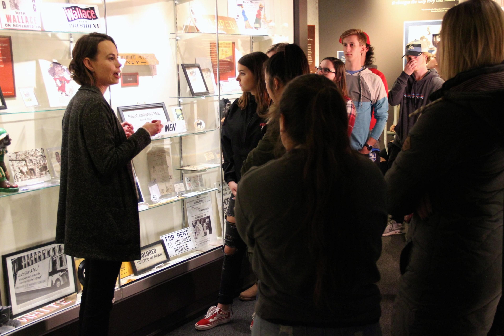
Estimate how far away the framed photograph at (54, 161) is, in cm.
243.9
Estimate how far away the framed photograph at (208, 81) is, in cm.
339.6
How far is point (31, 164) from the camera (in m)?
2.332
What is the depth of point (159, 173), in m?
3.121
